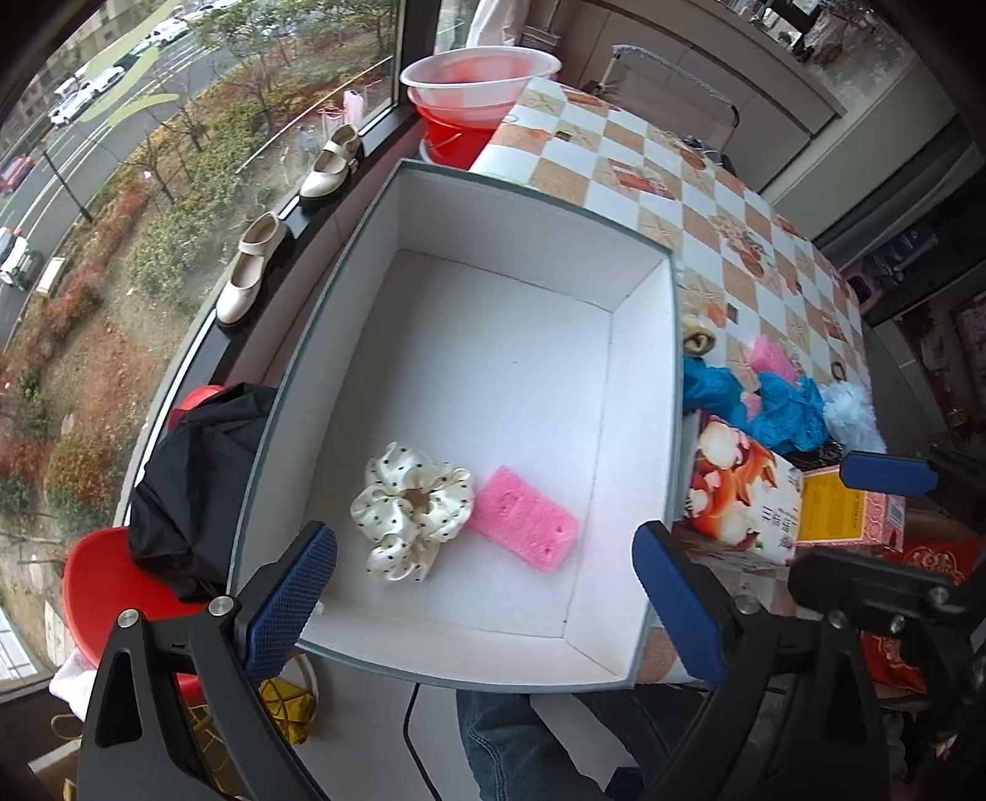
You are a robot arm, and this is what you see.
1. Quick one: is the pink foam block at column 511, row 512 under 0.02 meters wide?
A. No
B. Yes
A.
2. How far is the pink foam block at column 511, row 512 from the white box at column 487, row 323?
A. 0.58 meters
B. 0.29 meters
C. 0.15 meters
C.
